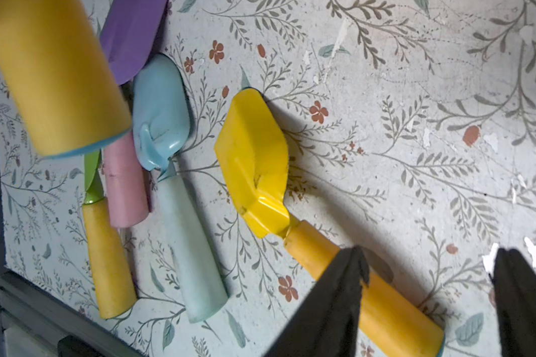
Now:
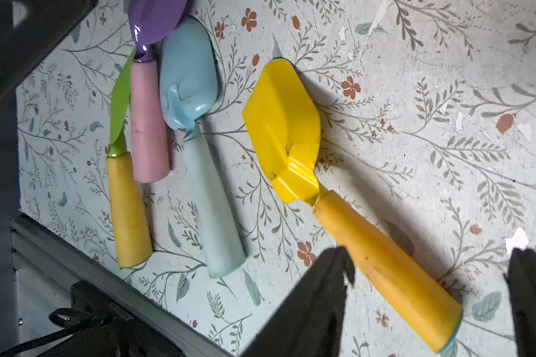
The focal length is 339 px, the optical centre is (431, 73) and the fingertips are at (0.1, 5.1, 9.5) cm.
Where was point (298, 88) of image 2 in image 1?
[266, 117]
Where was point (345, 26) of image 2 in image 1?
[309, 50]
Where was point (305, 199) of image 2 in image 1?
[277, 232]
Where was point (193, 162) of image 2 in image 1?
[168, 202]
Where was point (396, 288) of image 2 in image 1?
[373, 319]
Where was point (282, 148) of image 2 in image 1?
[250, 180]
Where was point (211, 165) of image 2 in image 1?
[188, 203]
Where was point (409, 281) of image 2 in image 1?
[386, 310]
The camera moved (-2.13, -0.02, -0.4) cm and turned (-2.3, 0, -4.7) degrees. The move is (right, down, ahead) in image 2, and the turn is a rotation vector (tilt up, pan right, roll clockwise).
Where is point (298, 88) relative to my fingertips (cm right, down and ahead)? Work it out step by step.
Match in image 1: (266, 117)
Lens distortion: small
With the camera's turn undone = (266, 117) rotated by (2.3, 0, 4.7) degrees = (264, 90)
Parallax in x = 264 - 298 = -34 px
Pixels from centre = 264 - 431 = -167 px
Depth = (focal length * move right - pixels from centre * move ahead) / parallax = (339 * (-2.13) - (-167) * (-0.4)) / (-34) = (-722.07 - 66.8) / (-34) = -788.87 / (-34) = 23.2 cm
Right of the camera = (x - centre x) * depth / focal length = (298 - 431) * 23.2 / 339 = -9.1 cm
Down from the camera = (y - centre y) * depth / focal length = (88 - 73) * 23.2 / 339 = 1.0 cm
From the fingertips = (right, down, depth) - fingertips = (-9.1, 1.0, 23.2) - (0.1, 5.1, 9.5) = (-9.2, -4.1, 13.7) cm
Between the fingers? no
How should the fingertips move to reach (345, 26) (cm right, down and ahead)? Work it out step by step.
Match in image 1: (309, 50)
Lens distortion: small
With the camera's turn undone = (309, 50) rotated by (2.3, 0, 4.7) degrees = (311, 26)
Parallax in x = 311 - 345 = -34 px
Pixels from centre = 311 - 431 = -120 px
Depth = (focal length * move right - pixels from centre * move ahead) / parallax = (339 * (-2.13) - (-120) * (-0.4)) / (-34) = (-722.07 - 48) / (-34) = -770.07 / (-34) = 22.6 cm
Right of the camera = (x - centre x) * depth / focal length = (345 - 431) * 22.6 / 339 = -5.7 cm
Down from the camera = (y - centre y) * depth / focal length = (26 - 73) * 22.6 / 339 = -3.1 cm
From the fingertips = (right, down, depth) - fingertips = (-5.7, -3.1, 22.6) - (0.1, 5.1, 9.5) = (-5.8, -8.2, 13.1) cm
Between the fingers? no
